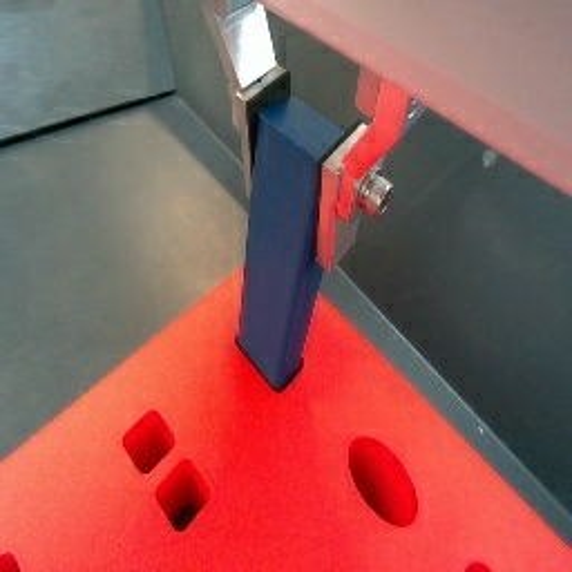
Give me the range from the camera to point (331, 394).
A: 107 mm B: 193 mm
B

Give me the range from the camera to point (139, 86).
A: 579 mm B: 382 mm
B

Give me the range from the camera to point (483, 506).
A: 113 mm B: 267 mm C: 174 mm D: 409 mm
C

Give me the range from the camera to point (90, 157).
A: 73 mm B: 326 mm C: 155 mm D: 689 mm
B

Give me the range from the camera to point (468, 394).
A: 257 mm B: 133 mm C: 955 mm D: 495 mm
A

